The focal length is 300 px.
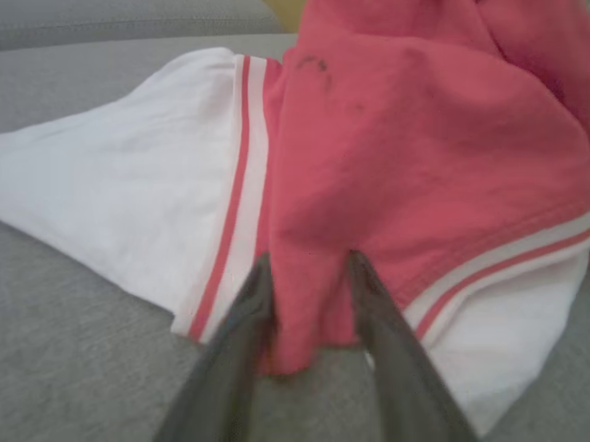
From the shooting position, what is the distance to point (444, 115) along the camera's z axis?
0.096 metres

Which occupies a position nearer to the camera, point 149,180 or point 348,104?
point 348,104

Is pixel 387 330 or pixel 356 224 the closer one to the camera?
pixel 387 330

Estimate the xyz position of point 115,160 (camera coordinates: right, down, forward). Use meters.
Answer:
(-0.075, -0.025, 0.129)

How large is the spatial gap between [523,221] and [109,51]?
284 mm

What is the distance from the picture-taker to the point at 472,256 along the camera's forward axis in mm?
97

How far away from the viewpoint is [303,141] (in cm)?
10.2

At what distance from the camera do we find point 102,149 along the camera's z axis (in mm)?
133

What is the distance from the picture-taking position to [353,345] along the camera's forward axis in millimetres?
100

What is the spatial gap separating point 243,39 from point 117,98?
0.168 meters

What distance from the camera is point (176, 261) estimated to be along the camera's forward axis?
0.333 ft

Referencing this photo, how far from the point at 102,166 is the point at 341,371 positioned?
0.122 metres

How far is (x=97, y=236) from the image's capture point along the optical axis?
105mm

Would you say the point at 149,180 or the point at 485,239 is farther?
the point at 149,180

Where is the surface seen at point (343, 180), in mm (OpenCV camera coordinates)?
(16, -13, 95)

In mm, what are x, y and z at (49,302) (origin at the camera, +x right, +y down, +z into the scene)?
(-76, 25, 94)

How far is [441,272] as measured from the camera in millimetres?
99

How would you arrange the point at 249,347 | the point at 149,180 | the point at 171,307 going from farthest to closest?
1. the point at 149,180
2. the point at 171,307
3. the point at 249,347

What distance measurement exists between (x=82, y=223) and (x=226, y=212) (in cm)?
5.0

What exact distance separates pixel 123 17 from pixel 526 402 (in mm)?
527

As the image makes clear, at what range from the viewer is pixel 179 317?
0.092 metres

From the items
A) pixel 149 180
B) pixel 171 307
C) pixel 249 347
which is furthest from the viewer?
pixel 149 180
